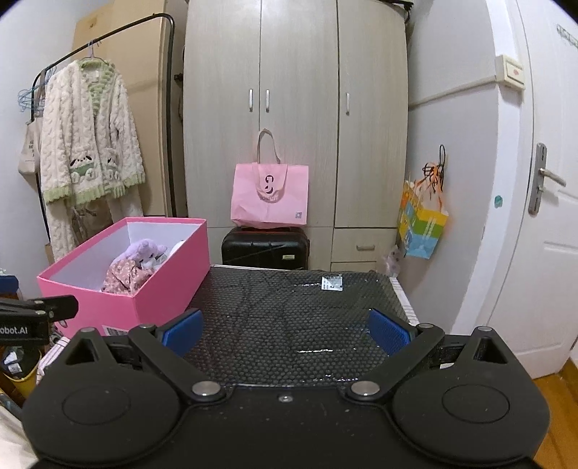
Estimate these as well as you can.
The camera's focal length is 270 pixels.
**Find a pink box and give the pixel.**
<144, 289>

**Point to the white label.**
<332, 282>

